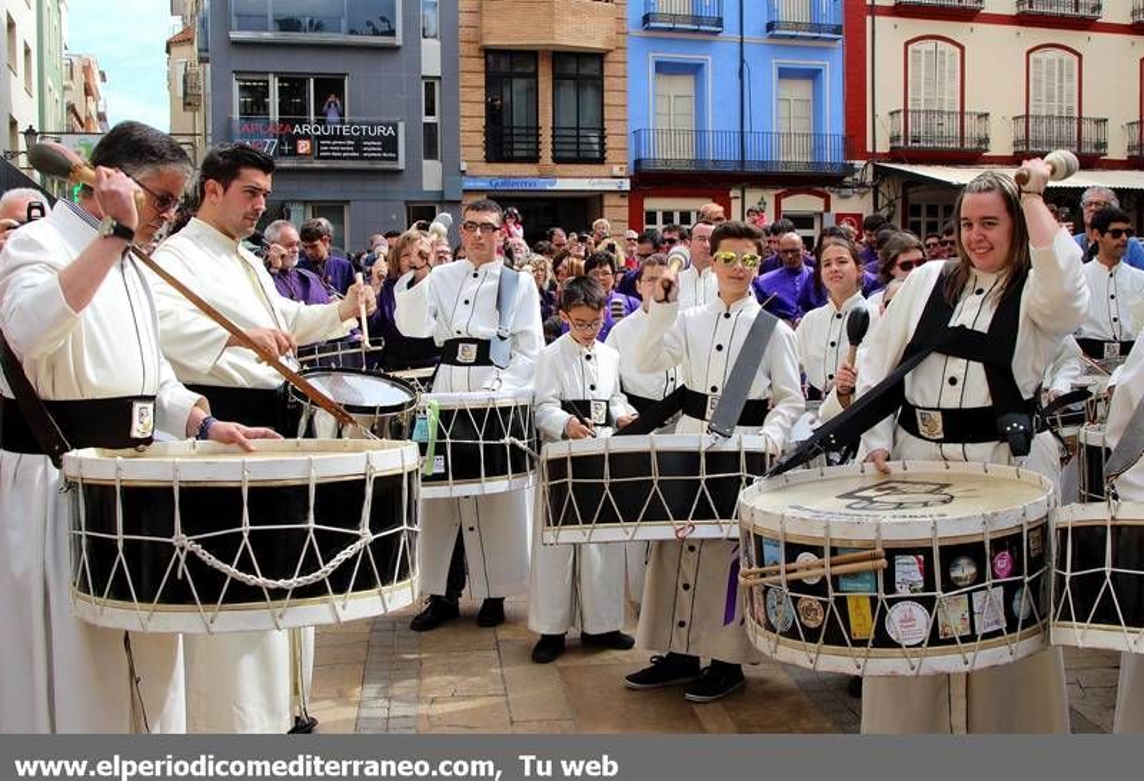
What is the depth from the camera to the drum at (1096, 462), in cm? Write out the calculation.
Edge pixels: (1092, 424), (1096, 501)
Physical size across the view: about 29.5 cm
Apparent size = sqrt((1096 - 1092)^2 + (501 - 424)^2) = 77 px
Focal length: about 1240 px
Depth = focal length * physical size / apparent size = 1240 * 29.5 / 77 = 475.1 cm
